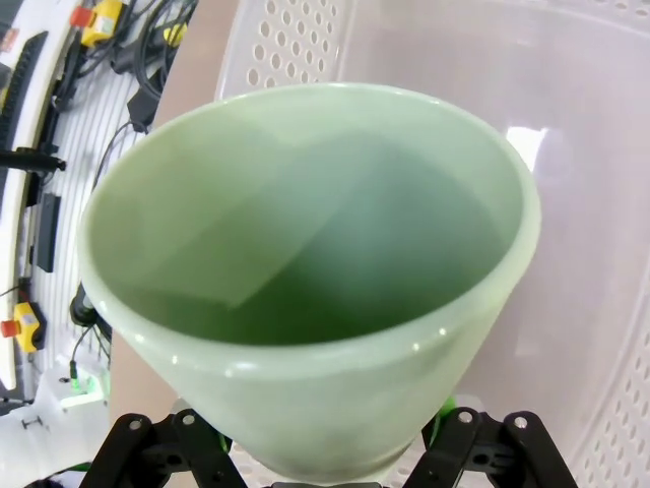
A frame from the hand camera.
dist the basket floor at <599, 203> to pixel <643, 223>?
3 cm
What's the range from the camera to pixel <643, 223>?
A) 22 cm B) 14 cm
B)
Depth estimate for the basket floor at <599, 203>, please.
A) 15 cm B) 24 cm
A)
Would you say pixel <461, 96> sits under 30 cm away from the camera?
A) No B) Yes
B)
